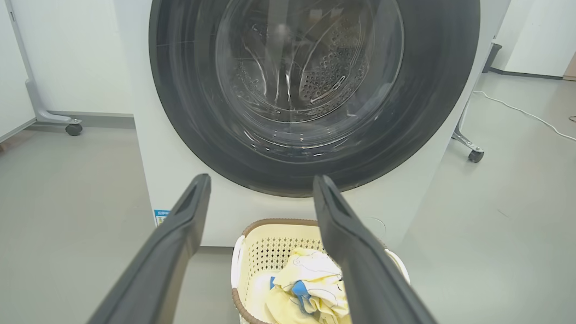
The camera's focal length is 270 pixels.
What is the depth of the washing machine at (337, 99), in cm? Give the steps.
Real size ≈ 57.2 cm
Edge pixels: (131, 99), (466, 99)
Size in the image = 466 − 131 = 335 px
Depth = focal length × real size ÷ size in the image = 270 × 57.2 ÷ 335 = 46.1 cm
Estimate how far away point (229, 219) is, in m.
0.59
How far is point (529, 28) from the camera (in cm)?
256.5
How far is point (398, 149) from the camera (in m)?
0.46
